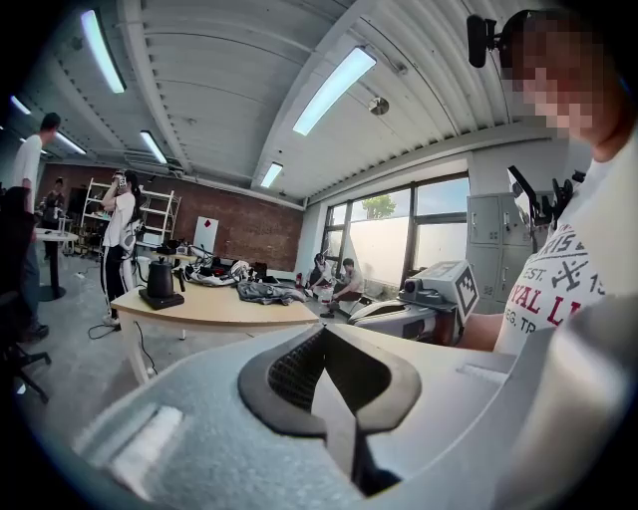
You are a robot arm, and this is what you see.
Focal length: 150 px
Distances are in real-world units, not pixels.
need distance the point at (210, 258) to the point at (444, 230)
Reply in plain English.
A straight line from the point at (210, 258) to the point at (444, 230) would be 292.0 centimetres long.
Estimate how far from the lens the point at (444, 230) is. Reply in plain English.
The camera is separated from the point at (444, 230) by 185.1 centimetres.
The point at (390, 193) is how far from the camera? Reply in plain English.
The z-distance from the camera to the point at (390, 193) is 273.9 centimetres.
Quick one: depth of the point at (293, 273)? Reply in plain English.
From the lens, the point at (293, 273) is about 515.3 centimetres away.
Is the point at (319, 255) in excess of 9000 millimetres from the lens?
No
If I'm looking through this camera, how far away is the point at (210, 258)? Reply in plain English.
Measured from the camera, the point at (210, 258) is 119.6 centimetres away.
